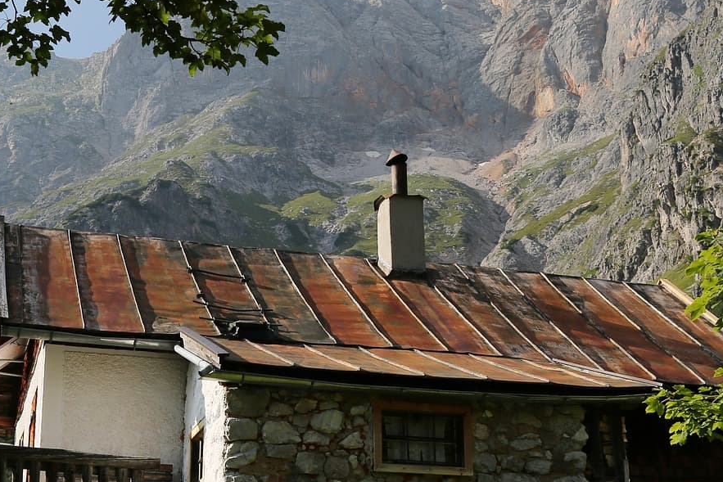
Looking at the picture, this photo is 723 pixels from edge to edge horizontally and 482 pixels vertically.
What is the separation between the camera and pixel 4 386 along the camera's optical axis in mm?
19983

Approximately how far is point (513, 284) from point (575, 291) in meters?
1.35

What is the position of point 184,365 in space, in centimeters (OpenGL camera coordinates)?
(-273, -192, -1491)

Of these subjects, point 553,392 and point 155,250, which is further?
point 155,250

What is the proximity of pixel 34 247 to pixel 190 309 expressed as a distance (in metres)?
3.38

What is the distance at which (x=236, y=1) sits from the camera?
629 cm

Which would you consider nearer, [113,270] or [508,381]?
[508,381]

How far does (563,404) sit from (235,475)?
189 inches

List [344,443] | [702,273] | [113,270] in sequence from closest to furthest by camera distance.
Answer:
[702,273], [344,443], [113,270]

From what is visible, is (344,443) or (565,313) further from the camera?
(565,313)

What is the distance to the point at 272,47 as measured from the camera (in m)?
6.39

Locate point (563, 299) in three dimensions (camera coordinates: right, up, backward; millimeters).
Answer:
(3971, -1194, -20130)

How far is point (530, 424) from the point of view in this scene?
13.6 metres

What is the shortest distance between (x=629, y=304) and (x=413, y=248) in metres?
4.53

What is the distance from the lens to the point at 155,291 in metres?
16.3

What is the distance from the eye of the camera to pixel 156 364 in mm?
14821

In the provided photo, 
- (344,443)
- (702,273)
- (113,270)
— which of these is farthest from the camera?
(113,270)

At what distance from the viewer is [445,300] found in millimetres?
18582

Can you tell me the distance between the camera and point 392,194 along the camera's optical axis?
779 inches

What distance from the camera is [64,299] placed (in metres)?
15.1

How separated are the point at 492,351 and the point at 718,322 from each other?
897cm

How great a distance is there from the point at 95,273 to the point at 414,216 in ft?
21.8

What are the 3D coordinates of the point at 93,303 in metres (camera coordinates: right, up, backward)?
(-4.22, -0.97, -15.18)
